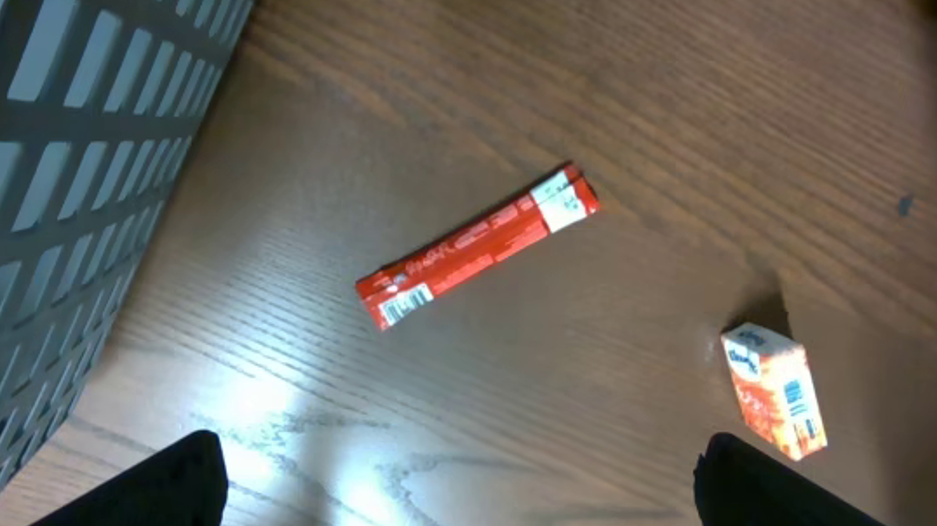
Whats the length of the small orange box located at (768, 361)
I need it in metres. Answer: Approximately 0.086 metres
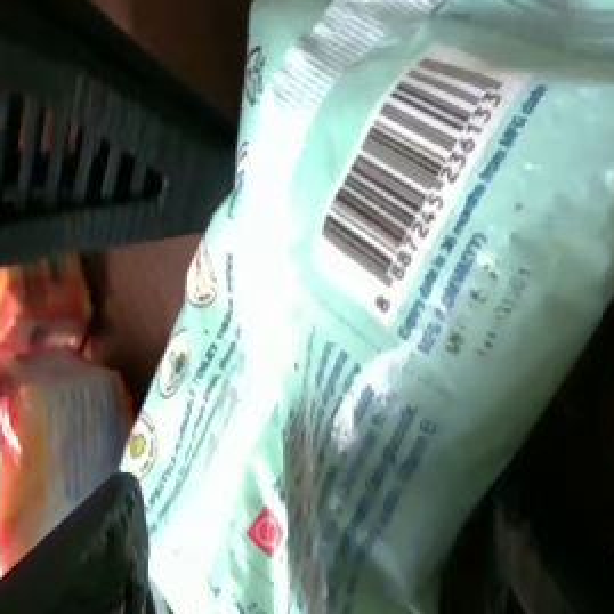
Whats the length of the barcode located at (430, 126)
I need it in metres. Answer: Approximately 0.027 metres
